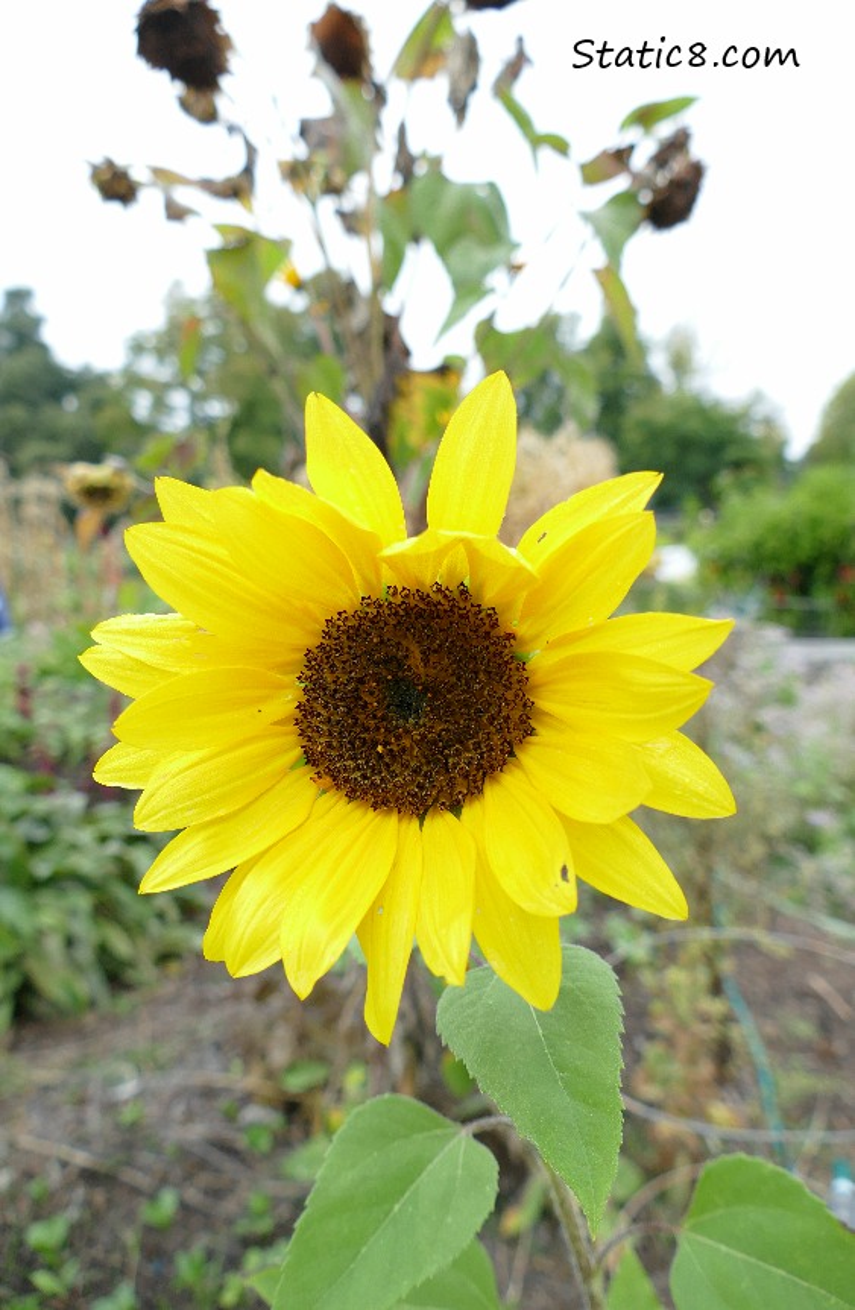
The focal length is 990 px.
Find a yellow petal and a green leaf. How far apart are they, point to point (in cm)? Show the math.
Yellow petal: at (392, 931), depth ~ 21.8 cm
Green leaf: at (550, 1067), depth ~ 20.4 cm
Offset across the image ~ 4.1 cm
Depth offset = 21.8 - 20.4 = 1.4 cm
Distance = sqrt(offset across the image**2 + depth offset**2) = sqrt(4.1**2 + 1.4**2) = 4.3 cm
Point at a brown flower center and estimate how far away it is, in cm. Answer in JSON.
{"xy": [412, 702], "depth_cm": 25.5}
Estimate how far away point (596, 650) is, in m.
0.21
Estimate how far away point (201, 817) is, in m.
0.23
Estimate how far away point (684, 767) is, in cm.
20.2
